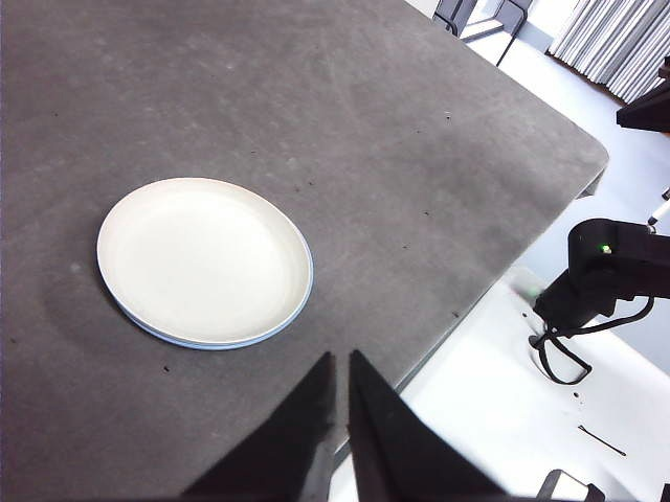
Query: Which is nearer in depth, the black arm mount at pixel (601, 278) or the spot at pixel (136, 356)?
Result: spot at pixel (136, 356)
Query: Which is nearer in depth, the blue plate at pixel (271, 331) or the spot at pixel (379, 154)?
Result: blue plate at pixel (271, 331)
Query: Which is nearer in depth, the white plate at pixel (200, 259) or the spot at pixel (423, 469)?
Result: spot at pixel (423, 469)
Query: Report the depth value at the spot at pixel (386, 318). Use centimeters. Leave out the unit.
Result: 52.3
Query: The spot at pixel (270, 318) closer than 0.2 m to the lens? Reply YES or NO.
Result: NO
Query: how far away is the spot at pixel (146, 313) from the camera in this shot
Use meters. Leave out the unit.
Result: 0.437
